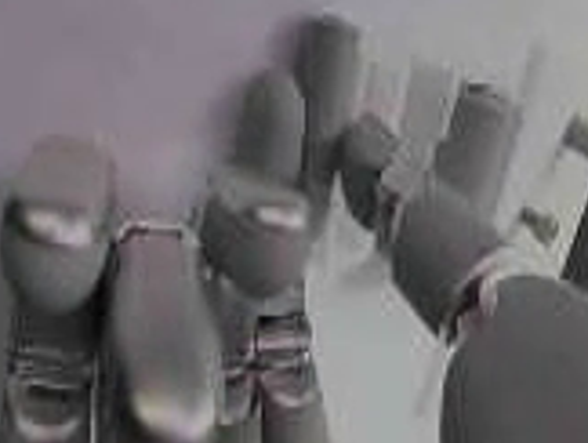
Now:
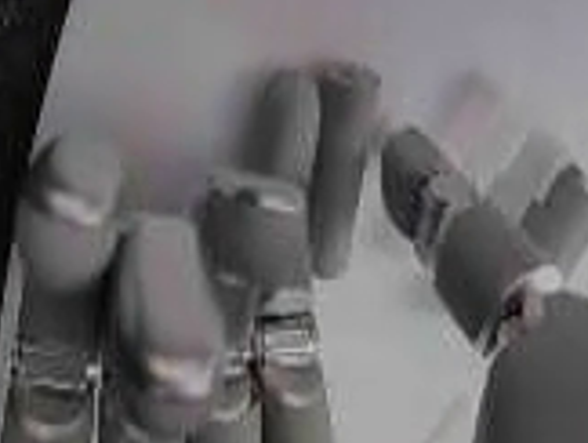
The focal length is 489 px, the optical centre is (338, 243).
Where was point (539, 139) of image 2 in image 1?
[424, 71]
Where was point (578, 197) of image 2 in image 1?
[488, 118]
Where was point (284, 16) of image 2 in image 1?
[110, 115]
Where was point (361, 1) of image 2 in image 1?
[184, 53]
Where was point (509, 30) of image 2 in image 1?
out of view
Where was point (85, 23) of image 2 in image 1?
out of view
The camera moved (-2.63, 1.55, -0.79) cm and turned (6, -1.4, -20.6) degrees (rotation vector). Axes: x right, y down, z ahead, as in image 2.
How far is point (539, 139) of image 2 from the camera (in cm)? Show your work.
Match in image 1: (424, 71)
Lens distortion: too large to triangulate
Estimated depth ≈ 15.8 cm
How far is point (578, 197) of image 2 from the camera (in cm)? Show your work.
Match in image 1: (488, 118)
Lens distortion: too large to triangulate
Estimated depth ≈ 15.9 cm
